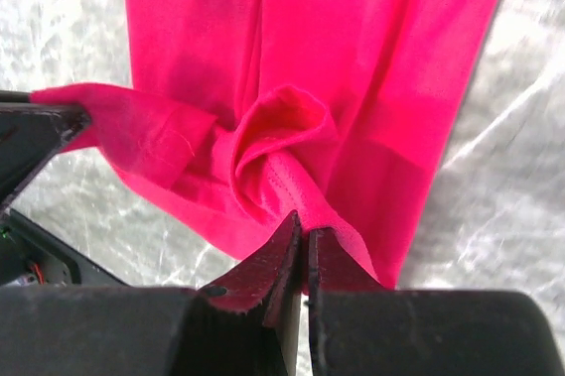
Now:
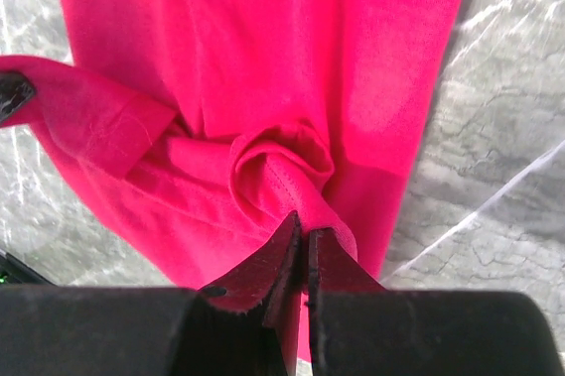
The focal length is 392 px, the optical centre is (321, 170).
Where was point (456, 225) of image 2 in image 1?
[532, 88]
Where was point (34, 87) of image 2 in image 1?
moved
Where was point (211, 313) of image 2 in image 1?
on the gripper
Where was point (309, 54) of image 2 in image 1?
out of view
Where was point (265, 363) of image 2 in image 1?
on the gripper
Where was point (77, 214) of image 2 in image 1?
hidden
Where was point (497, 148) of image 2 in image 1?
out of view
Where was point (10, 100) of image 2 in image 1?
moved
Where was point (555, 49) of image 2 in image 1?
out of view
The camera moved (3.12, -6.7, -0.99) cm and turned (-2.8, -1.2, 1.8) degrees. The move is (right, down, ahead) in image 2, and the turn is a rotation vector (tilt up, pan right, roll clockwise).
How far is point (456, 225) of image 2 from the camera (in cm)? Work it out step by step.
Match in image 1: (532, 88)
Lens distortion: small
Without the rotation = (532, 88) rotated by (2.8, 1.2, -1.8) degrees = (542, 60)
Parallax in y = 60 - 225 = -165 px
Pixels from centre = 60 - 170 = -110 px
Depth = (focal length * move down - pixels from centre * move ahead) / parallax = (392 * (-6.7) - (-110) * (-0.99)) / (-165) = (-2626.4 - 108.9) / (-165) = -2735.3 / (-165) = 16.6 cm
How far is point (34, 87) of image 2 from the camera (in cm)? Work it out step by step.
Match in image 1: it moved, so can't triangulate
Depth by eye ≈ 19.0 cm
